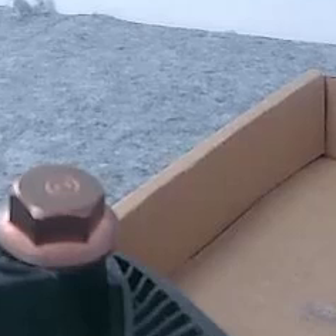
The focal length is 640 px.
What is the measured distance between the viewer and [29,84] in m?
0.39

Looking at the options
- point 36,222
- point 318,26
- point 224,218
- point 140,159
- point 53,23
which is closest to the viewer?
point 36,222

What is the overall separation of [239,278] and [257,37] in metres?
0.24

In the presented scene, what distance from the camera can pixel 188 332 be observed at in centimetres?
10.0

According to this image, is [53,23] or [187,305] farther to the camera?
[53,23]

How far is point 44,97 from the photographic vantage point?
37.1 centimetres

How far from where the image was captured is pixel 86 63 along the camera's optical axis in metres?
0.41

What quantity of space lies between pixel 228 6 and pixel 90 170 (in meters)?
0.19

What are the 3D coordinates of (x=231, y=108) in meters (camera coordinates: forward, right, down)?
(0.351, 0.034, -0.032)

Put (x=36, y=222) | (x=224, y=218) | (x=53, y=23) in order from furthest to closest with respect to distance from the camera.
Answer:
(x=53, y=23) → (x=224, y=218) → (x=36, y=222)

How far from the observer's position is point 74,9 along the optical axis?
492mm

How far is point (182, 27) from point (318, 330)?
28.9 cm

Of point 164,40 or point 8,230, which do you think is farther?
point 164,40

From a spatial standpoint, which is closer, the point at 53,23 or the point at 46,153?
the point at 46,153

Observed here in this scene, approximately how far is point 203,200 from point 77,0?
29.5 centimetres

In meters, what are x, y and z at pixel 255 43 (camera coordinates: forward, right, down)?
(0.429, 0.057, -0.082)

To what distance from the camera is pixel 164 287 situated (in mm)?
113

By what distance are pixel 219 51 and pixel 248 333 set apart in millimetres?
240

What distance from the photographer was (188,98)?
1.192ft

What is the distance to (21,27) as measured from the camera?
18.71 inches

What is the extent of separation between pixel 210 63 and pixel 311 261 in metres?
0.19

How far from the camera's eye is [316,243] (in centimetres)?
25.3

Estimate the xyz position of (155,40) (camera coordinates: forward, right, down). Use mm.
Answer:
(441, -8, -88)
